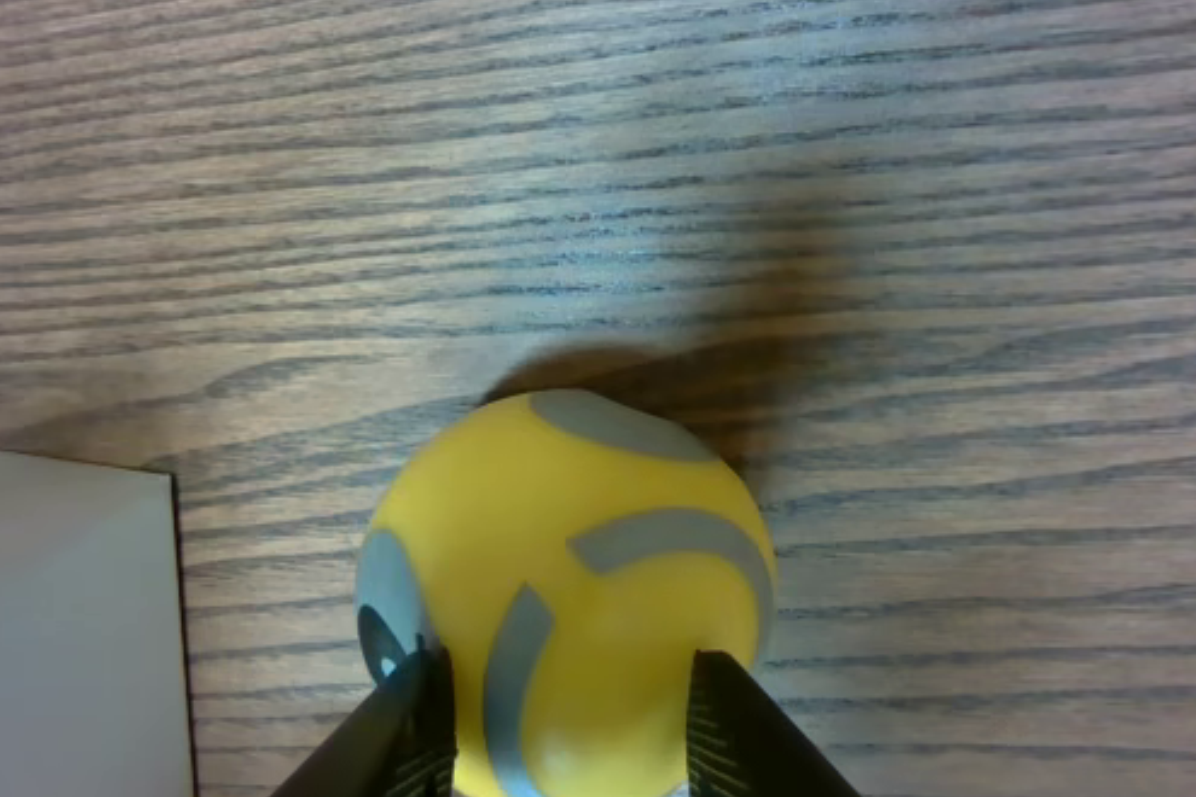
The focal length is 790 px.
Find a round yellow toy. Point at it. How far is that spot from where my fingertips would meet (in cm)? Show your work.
Where the fingertips would meet: pixel (556, 697), depth ≈ 9.5 cm
Round yellow toy: pixel (569, 556), depth ≈ 9.4 cm
Ahead = object depth − fingertip depth = 9.4 − 9.5 = -0.1 cm
Right of the fingertips ≈ 0.1 cm
Down from the fingertips ≈ -1.7 cm
Straight-line distance = √(ahead² + right² + down²) = √((-0.1)² + 0.1² + (-1.7)²) = 1.7 cm
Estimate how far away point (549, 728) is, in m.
0.090
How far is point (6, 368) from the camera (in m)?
0.157
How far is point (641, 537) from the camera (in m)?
0.097
